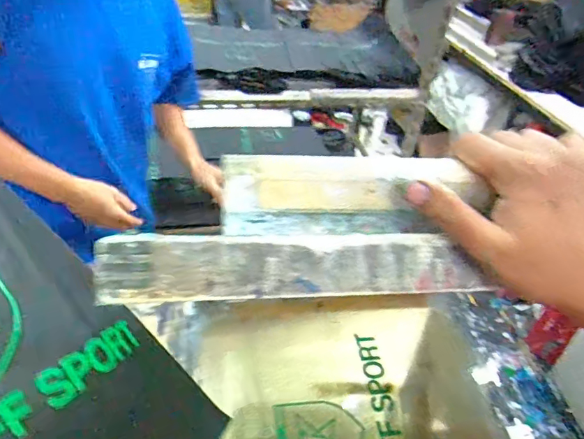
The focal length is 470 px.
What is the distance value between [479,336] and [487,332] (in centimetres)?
1.9

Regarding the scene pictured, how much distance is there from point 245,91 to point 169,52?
1.113ft

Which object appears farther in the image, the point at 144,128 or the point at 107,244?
the point at 144,128

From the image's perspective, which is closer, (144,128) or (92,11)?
(92,11)

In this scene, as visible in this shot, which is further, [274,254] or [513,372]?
[513,372]

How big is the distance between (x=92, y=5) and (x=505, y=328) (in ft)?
2.804

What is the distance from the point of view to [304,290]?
0.929 feet

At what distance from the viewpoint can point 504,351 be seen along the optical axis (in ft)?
2.284

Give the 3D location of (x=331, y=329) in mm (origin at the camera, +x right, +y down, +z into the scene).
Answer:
(63, 172, 735)

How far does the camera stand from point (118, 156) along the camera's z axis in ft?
3.016

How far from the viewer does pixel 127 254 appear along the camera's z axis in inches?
10.58

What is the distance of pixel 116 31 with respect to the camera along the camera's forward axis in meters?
0.862

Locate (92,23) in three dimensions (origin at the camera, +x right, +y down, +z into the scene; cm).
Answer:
(-33.9, -33.3, 82.2)

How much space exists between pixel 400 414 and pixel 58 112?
734 mm

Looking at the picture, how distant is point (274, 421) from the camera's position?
60.2 cm

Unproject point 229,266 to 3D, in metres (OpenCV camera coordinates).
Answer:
(-0.036, 0.028, 0.278)

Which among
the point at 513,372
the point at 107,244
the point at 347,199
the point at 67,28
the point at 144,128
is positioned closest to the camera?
the point at 107,244

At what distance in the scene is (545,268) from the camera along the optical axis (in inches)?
12.19

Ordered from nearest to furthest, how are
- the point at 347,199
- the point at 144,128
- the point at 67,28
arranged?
1. the point at 347,199
2. the point at 67,28
3. the point at 144,128

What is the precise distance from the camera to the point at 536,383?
651mm

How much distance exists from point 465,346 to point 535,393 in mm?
111

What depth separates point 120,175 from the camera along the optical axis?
3.025 feet

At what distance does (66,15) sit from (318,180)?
27.37 inches
